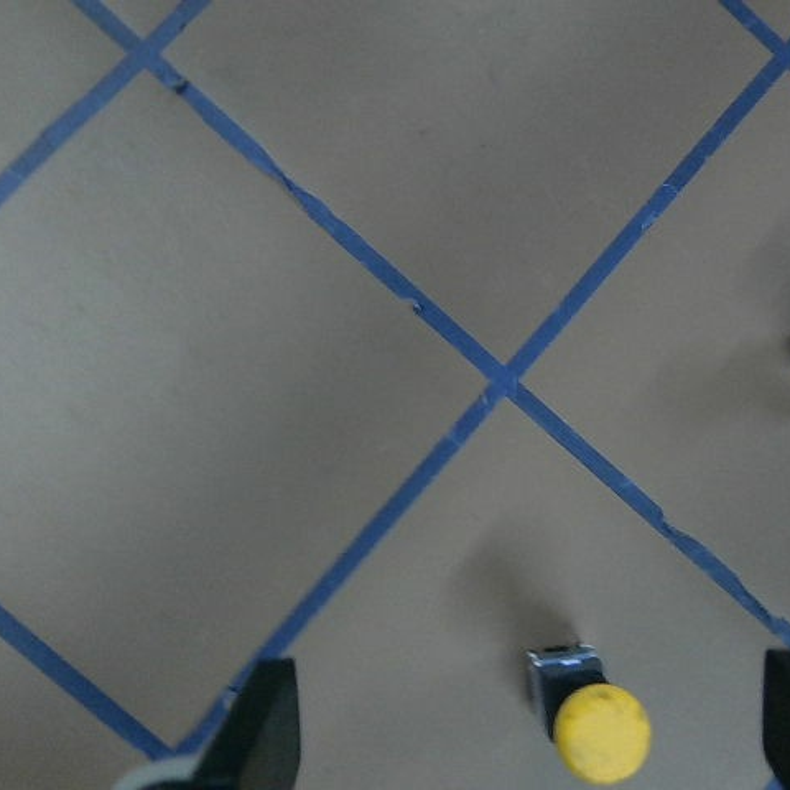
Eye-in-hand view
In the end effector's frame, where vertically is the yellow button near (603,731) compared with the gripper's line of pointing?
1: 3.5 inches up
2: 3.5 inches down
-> 2
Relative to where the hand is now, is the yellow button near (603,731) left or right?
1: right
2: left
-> 1
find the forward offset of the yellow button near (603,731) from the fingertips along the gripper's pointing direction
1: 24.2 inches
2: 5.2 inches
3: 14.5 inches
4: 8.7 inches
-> 2
